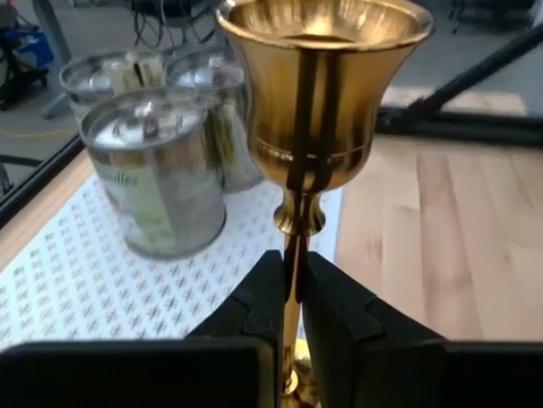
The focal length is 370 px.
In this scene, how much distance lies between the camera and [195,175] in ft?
0.707

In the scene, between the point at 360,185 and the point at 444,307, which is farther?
the point at 360,185

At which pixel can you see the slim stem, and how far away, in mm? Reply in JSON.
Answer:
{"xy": [289, 245], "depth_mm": 97}

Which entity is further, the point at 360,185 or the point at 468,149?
the point at 468,149

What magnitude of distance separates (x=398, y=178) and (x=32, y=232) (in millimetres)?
496

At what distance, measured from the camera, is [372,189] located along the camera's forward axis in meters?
0.503

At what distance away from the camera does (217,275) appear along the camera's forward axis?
23.5 cm

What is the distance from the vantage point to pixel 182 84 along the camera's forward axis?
0.793 feet

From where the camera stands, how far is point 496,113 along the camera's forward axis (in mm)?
606

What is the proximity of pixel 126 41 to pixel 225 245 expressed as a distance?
3.832 meters

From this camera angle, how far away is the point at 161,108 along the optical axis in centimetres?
22.0

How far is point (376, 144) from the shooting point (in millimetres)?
584

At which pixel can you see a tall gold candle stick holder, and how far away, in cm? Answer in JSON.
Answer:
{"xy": [321, 78], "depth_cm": 6.6}

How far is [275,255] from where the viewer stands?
10.1cm

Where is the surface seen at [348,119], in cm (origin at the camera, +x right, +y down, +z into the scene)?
(1.5, -1.7, 7.4)

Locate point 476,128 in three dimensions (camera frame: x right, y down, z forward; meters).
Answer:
(0.320, -0.117, 0.579)

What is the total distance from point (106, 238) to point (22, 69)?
10.540 ft

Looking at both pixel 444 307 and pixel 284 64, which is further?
pixel 444 307

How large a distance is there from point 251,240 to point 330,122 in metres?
0.190
